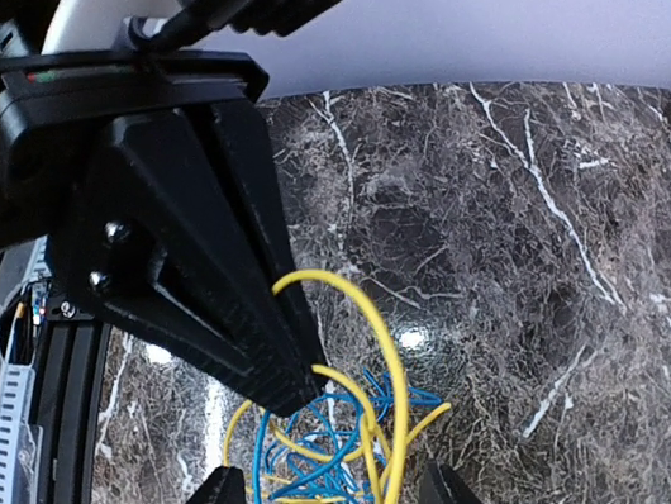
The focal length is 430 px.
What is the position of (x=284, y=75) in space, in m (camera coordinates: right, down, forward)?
(-0.061, -0.211, 0.488)

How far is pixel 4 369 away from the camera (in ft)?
1.05

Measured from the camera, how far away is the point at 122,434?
0.28 m

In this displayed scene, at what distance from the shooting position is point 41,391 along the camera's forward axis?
0.31 metres

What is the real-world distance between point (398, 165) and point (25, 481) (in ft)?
1.43

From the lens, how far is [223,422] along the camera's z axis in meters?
0.29

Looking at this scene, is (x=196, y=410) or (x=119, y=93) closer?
(x=119, y=93)

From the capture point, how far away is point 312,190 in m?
0.39

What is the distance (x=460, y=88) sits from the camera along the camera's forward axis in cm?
44.3

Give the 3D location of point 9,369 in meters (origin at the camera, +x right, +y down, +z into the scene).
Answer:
(-0.308, 0.108, 0.319)

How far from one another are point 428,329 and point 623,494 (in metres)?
0.19

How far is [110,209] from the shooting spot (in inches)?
3.55

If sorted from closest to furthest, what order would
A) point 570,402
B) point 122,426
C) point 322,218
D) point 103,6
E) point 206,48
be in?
1. point 103,6
2. point 570,402
3. point 122,426
4. point 322,218
5. point 206,48

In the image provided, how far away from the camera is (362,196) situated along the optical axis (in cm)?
37.6

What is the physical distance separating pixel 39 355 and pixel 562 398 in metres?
0.44

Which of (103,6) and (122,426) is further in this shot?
(122,426)

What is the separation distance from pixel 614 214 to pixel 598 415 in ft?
0.61

